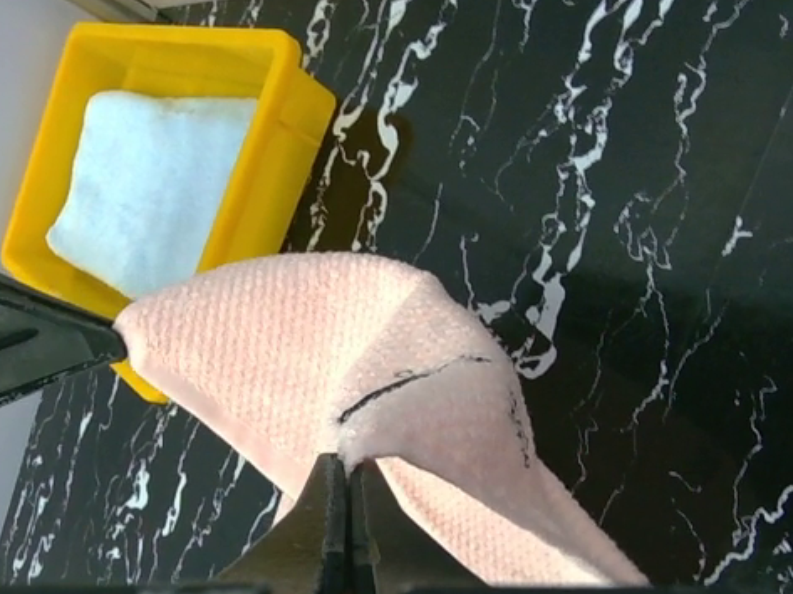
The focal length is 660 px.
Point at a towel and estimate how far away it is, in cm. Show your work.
Location: (155, 158)
Opposite edges: (111, 286), (173, 100)
Apparent size = √((173 − 111)² + (286 − 100)²) = 196 px
Physical size ≈ 16.7 cm
Depth = focal length × physical size ÷ apparent size = 660 × 16.7 ÷ 196 = 56.2 cm
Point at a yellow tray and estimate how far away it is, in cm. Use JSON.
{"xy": [151, 59], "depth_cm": 55.0}
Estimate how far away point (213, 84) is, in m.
0.519
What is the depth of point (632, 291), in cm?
29.1
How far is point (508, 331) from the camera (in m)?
0.330
